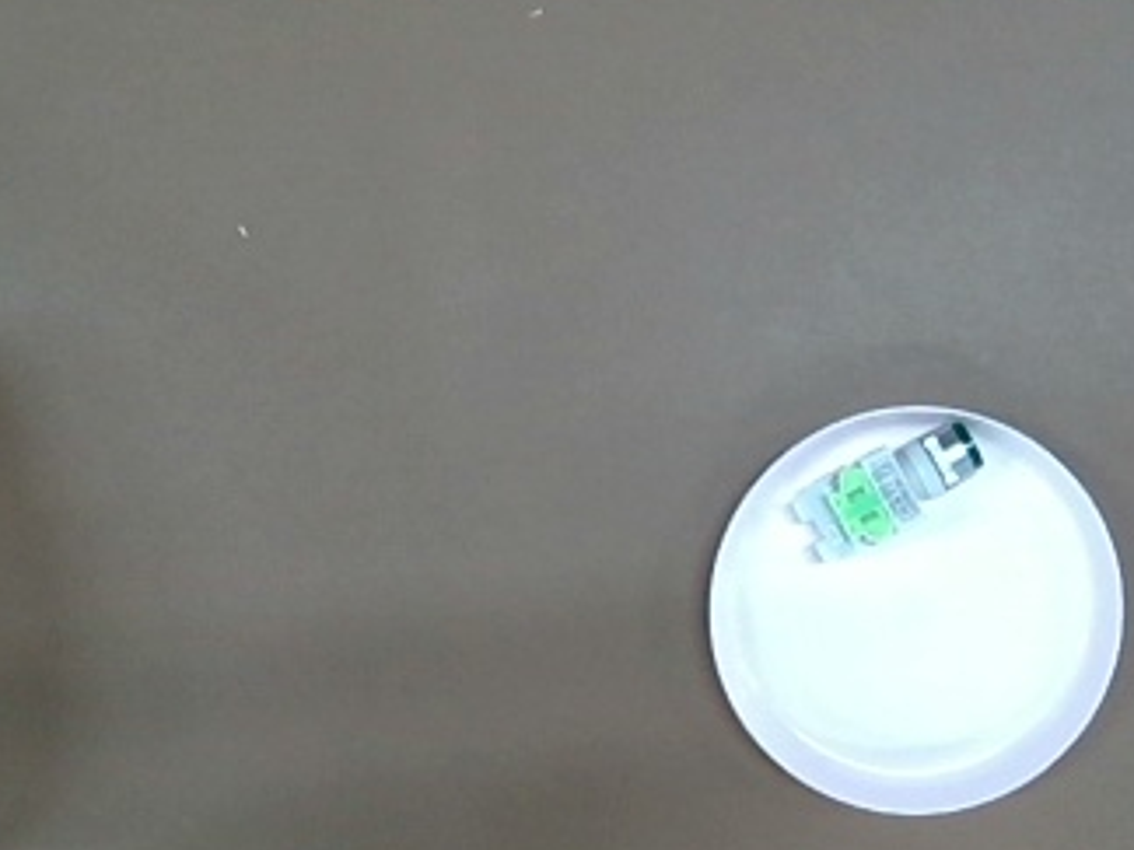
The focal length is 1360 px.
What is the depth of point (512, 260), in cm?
61.7
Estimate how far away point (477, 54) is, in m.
0.61
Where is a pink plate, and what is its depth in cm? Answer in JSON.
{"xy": [967, 697], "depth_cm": 62.0}
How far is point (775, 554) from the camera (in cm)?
62.0
